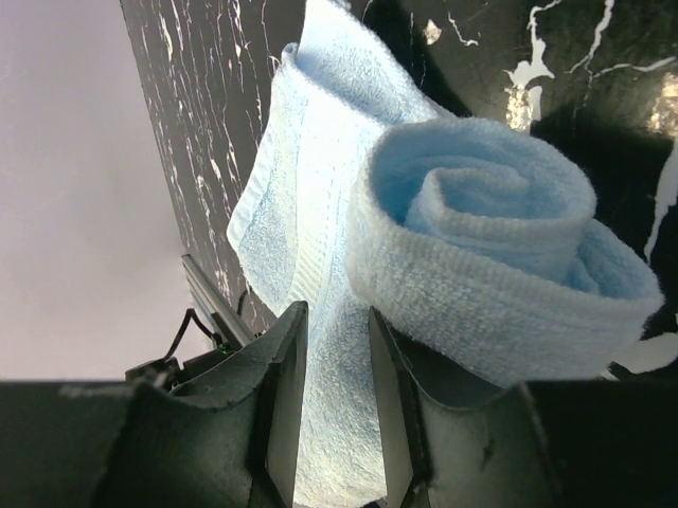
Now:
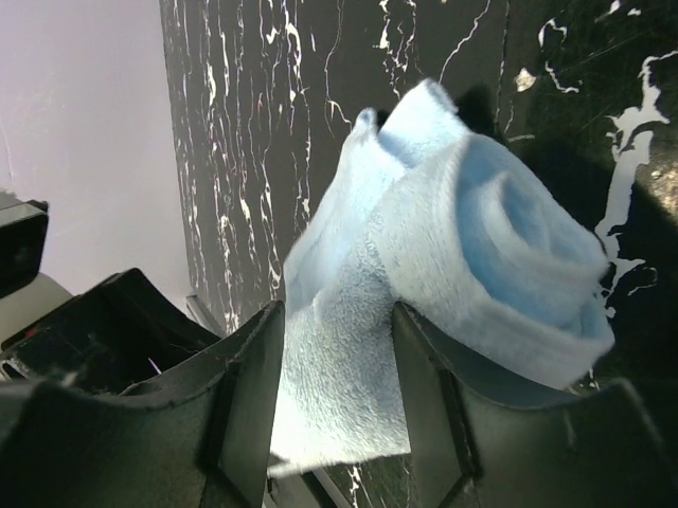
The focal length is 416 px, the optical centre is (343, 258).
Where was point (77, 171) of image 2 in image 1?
[52, 140]
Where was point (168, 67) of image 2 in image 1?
[127, 19]
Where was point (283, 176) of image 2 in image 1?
[242, 134]
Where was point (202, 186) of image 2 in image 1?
[177, 146]
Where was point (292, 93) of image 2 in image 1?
[238, 48]
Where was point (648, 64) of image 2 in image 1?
[534, 14]
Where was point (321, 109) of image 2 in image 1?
[264, 65]
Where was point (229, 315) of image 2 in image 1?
[218, 273]
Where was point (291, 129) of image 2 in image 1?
[242, 86]
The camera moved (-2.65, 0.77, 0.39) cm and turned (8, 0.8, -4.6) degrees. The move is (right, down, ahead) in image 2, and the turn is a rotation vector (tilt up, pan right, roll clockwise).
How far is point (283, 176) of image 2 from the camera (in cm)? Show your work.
In image 1: (242, 134)
Lens distortion: small
With the camera's turn undone = (242, 134) rotated by (-8, -0.8, 4.6) degrees = (247, 187)
Parallax in x = 247 - 283 = -36 px
Pixels from centre = 247 - 343 = -96 px
Depth = (focal length * move right - pixels from centre * move ahead) / parallax = (416 * (-2.65) - (-96) * 0.39) / (-36) = (-1102.4 - (-37.44)) / (-36) = -1064.96 / (-36) = 29.6 cm
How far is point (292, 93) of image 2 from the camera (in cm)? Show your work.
In image 1: (238, 48)
Lens distortion: small
With the camera's turn undone = (238, 48) rotated by (-8, -0.8, 4.6) degrees = (252, 109)
Parallax in x = 252 - 292 = -40 px
Pixels from centre = 252 - 343 = -91 px
Depth = (focal length * move right - pixels from centre * move ahead) / parallax = (416 * (-2.65) - (-91) * 0.39) / (-40) = (-1102.4 - (-35.49)) / (-40) = -1066.91 / (-40) = 26.7 cm
